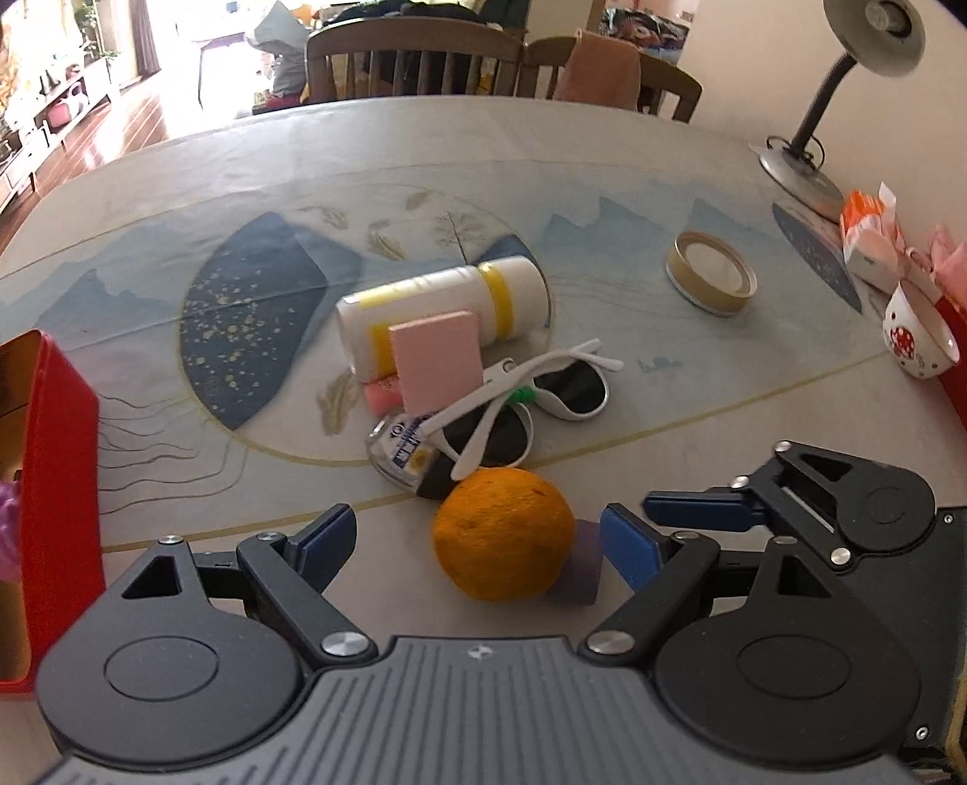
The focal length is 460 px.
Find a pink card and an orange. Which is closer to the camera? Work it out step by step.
Pink card: at (436, 360), depth ≈ 20.3 cm
Orange: at (501, 535), depth ≈ 15.0 cm
Compare the depths: 15.0 < 20.3
Closer: orange
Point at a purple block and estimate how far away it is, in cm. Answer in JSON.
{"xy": [580, 565], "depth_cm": 18.5}
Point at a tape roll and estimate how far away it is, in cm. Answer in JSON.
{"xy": [709, 270], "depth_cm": 30.8}
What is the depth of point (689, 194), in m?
0.410
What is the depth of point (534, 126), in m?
0.439
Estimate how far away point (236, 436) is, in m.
0.209
